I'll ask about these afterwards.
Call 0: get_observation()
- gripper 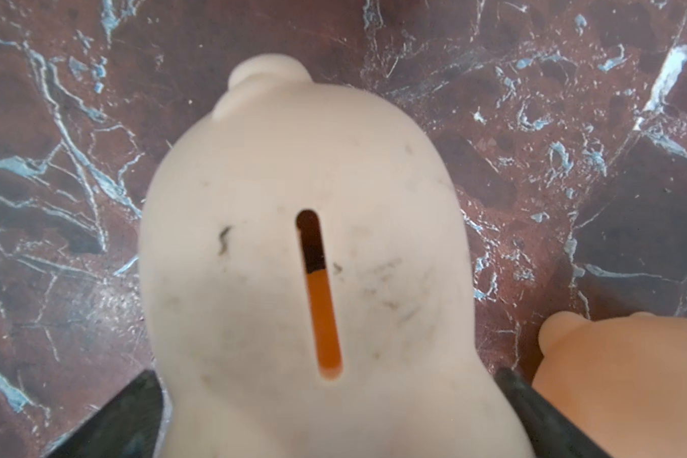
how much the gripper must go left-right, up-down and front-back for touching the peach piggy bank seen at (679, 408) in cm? Right 11.7 cm / down 2.2 cm / forward 0.7 cm.
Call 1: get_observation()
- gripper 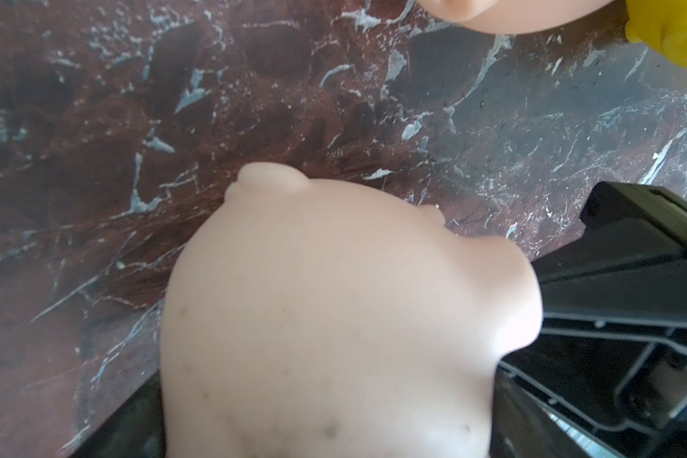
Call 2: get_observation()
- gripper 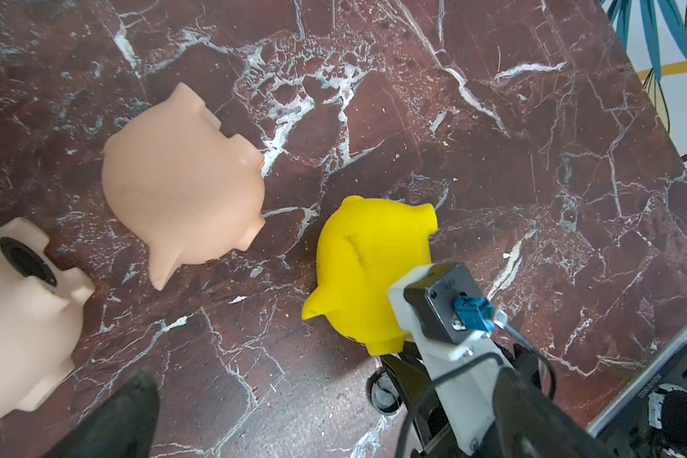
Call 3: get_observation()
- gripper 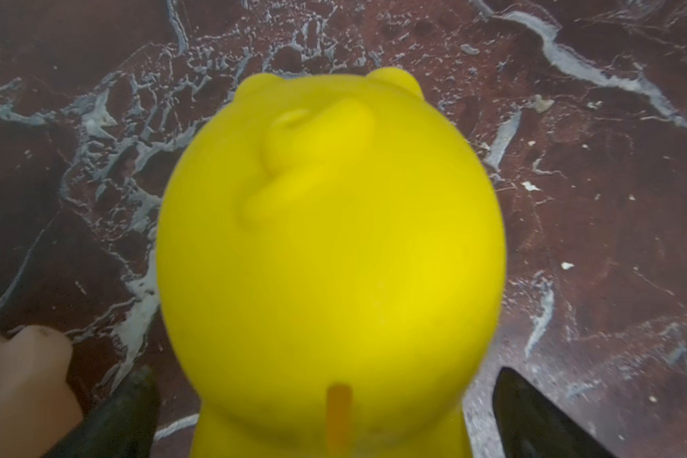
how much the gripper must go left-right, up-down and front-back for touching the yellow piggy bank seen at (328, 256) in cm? Right 0.1 cm / up 5.0 cm / back 1.2 cm.
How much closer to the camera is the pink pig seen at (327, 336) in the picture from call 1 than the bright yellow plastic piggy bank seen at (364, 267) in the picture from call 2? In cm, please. 18.5 cm.
